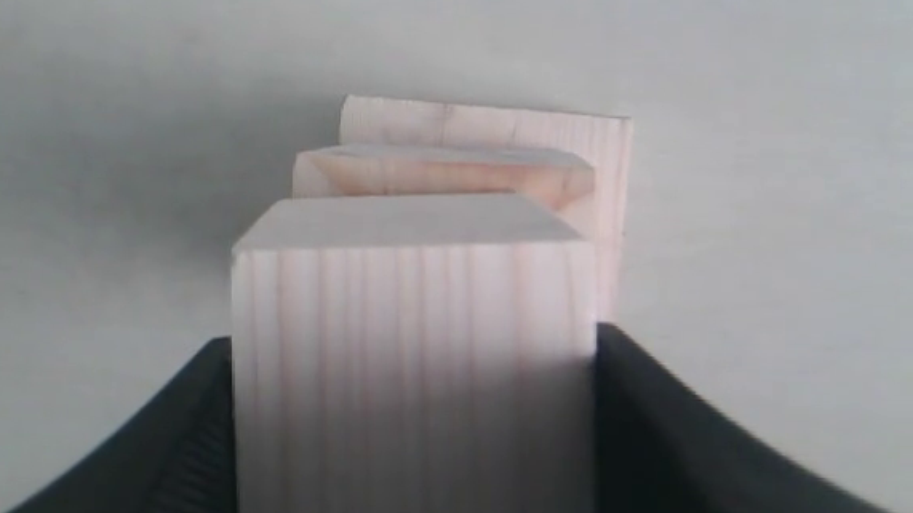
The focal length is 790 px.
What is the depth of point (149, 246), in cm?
32.0
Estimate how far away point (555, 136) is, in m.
0.21
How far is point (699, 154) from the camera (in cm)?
28.0
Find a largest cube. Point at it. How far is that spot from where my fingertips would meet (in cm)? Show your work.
Where the fingertips would meet: at (409, 392), depth: about 12.0 cm
Largest cube: at (413, 334), depth: about 10.3 cm
Ahead = object depth - fingertip depth = 10.3 - 12.0 = -1.7 cm
Right of the fingertips: about 0.0 cm
Down from the fingertips: about -1.2 cm
Distance = sqrt(ahead^2 + right^2 + down^2) = sqrt((-1.7)^2 + 0.0^2 + (-1.2)^2) = 2.1 cm
